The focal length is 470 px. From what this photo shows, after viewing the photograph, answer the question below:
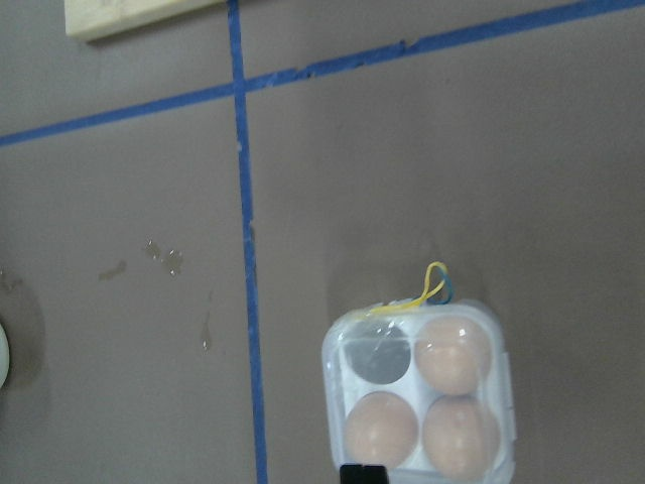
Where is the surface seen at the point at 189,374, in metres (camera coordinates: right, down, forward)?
(-0.111, 0.112, 0.388)

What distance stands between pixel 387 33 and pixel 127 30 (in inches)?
9.08

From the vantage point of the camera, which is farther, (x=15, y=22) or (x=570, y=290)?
(x=15, y=22)

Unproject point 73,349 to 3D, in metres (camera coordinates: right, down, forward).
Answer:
(-0.239, 0.104, 0.443)

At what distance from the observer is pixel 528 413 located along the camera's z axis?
0.28 meters

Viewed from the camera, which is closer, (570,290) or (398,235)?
(570,290)

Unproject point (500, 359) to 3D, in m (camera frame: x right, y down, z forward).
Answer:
(0.098, 0.066, 0.258)

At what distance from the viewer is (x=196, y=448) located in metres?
0.39

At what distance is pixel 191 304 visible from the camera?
384 mm

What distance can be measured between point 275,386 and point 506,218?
207 mm

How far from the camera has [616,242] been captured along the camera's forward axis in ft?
0.86

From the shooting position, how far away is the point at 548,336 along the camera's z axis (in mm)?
279

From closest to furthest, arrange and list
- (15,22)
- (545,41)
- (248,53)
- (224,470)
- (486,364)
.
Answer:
(486,364)
(545,41)
(248,53)
(224,470)
(15,22)

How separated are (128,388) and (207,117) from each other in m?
0.25

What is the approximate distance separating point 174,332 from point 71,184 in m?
0.17

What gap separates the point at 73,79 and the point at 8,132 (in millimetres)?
104

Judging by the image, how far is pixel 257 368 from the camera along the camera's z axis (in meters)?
0.36

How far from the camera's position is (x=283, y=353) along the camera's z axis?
35.2 cm

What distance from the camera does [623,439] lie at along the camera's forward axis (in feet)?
0.87

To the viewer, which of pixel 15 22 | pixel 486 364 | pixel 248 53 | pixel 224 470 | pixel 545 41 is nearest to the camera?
pixel 486 364

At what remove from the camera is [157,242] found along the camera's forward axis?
39.5 cm

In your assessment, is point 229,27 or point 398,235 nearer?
point 398,235

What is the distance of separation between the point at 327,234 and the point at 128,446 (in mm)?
275
